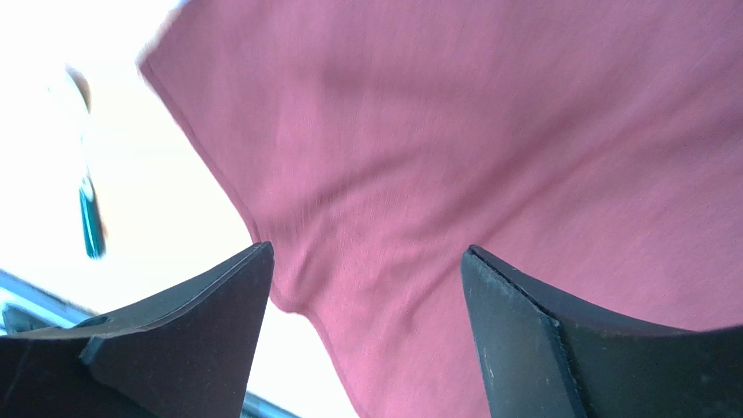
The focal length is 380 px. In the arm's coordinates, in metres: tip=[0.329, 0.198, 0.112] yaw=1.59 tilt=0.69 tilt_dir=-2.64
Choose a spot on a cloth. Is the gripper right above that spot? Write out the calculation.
Cloth: pixel (411, 128)
Where the gripper would land: (421, 195)
Gap right in the image ≈ -0.007 m
Gap up in the image ≈ 0.040 m
Image right, in the arm's axes = (cos(yaw), sin(yaw)) = (cos(1.59), sin(1.59)) = (-0.019, 1.000)
Image up, in the arm's axes = (-sin(yaw), cos(yaw)) = (-1.000, -0.019)
Move = gap right × image right + gap up × image up = -0.007 × (-0.019, 1.000) + 0.040 × (-1.000, -0.019) = (-0.040, -0.008) m
New position = tip + move = (0.329, 0.198) + (-0.040, -0.008) = (0.289, 0.190) m
Length of the move = √((-0.040)² + (-0.008)²) = 0.041 m
Lined up (within 0.02 m)? 0.041 ≥ 0.02, so no
